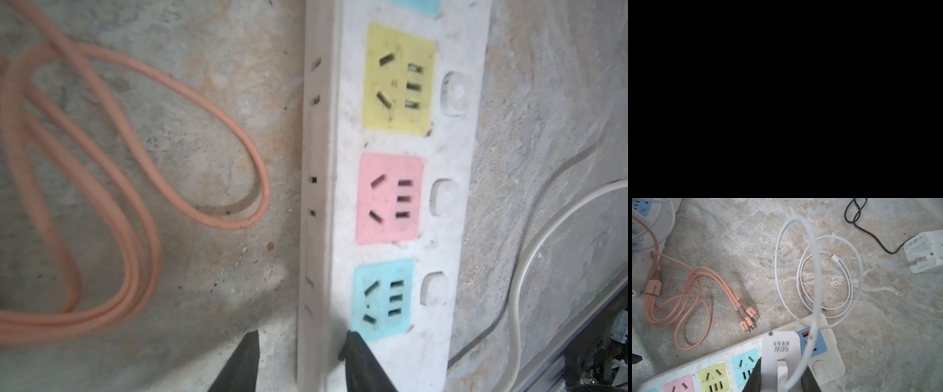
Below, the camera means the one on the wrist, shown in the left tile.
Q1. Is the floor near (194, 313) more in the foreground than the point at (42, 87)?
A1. Nope

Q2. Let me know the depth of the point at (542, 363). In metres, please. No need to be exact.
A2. 0.24

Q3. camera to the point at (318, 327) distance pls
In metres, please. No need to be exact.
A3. 0.09

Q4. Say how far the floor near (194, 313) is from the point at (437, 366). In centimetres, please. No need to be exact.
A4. 13

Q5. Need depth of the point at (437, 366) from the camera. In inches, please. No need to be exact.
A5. 5

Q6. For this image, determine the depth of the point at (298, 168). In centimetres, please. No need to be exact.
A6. 11

